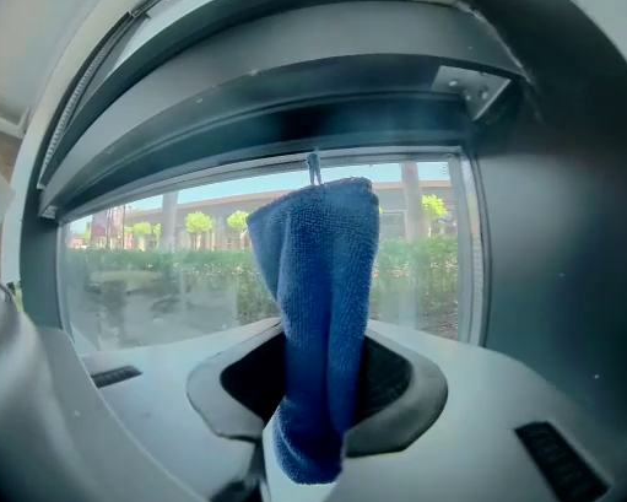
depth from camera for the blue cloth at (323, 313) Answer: 7.6 centimeters
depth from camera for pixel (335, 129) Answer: 11.6 centimeters
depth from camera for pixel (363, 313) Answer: 7.3 centimeters
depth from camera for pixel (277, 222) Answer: 8.5 centimeters
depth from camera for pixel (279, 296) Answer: 8.2 centimeters
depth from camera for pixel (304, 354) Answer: 7.6 centimeters
